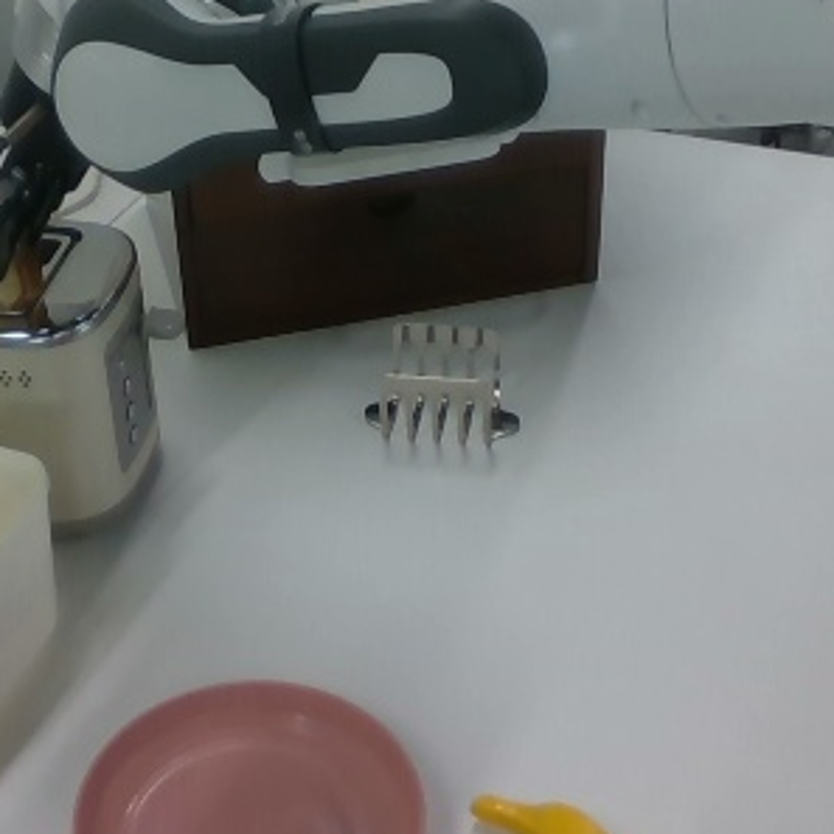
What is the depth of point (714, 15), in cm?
67.0
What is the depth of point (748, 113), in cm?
69.6
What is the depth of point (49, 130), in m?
0.983
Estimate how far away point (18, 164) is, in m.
1.009
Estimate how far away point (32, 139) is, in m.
0.992
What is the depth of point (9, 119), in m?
0.998
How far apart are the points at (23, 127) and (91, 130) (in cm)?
18.6
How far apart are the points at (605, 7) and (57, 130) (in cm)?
37.9
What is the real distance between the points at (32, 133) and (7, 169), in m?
0.036
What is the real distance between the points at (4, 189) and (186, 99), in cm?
25.2
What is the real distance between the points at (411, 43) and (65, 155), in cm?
32.5
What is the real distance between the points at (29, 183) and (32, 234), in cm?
11.5
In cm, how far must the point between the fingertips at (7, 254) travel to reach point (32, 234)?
2.2
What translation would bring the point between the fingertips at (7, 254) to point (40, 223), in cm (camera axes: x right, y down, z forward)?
2.2, -2.0, -0.3
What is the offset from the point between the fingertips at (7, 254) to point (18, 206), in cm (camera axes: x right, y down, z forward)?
1.5, -2.8, -6.4
